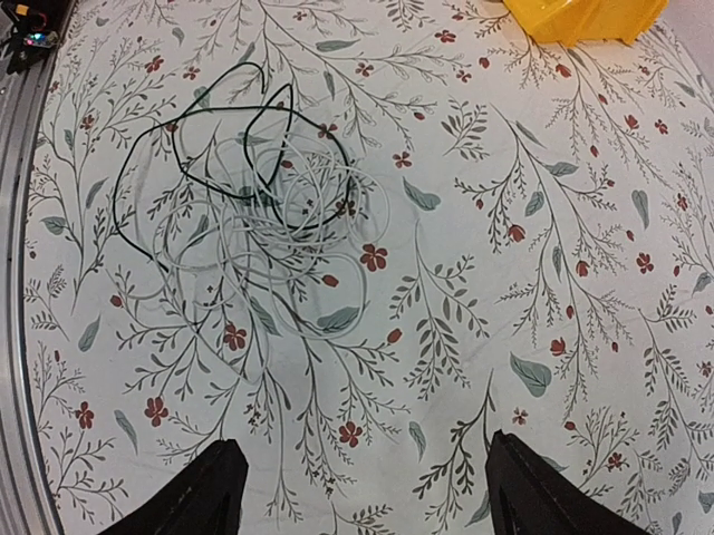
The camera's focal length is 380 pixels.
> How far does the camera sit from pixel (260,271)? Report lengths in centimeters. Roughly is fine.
22 centimeters.
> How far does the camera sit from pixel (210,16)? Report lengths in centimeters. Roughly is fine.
28 centimeters.
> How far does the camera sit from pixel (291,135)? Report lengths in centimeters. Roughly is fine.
25 centimeters.
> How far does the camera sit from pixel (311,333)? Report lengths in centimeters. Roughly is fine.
22 centimeters.
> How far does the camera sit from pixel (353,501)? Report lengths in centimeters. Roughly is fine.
19 centimeters.
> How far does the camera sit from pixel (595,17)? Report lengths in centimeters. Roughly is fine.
23 centimeters.
